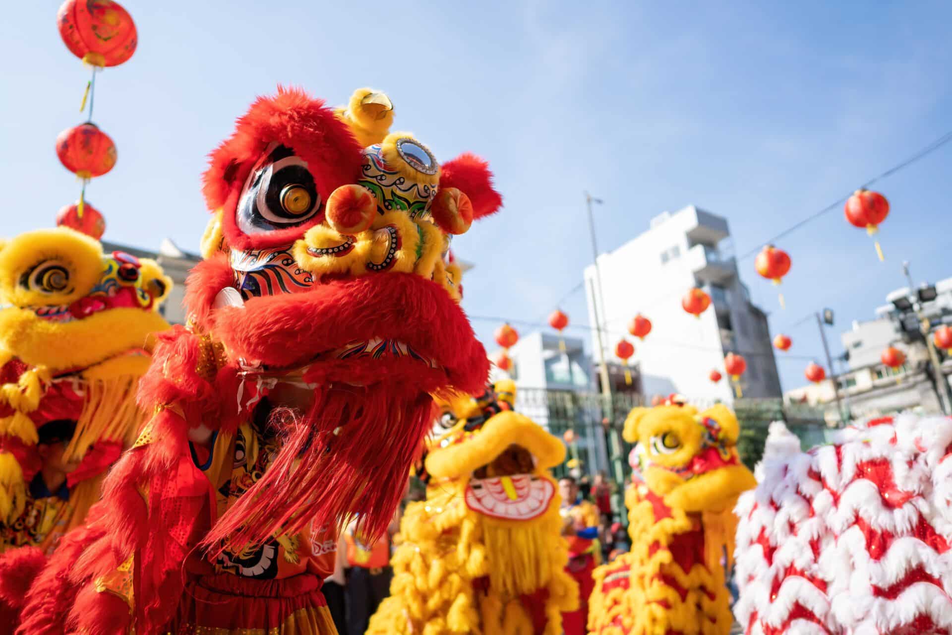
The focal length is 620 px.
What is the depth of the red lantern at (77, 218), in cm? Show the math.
Opposite edges: (59, 212), (105, 228)
True size ≈ 30.9 cm
Size in pixels = √((105 − 59)² + (228 − 212)²) = 49 px
Depth = focal length × true size / size in pixels = 620 × 30.9 / 49 = 391.0 cm
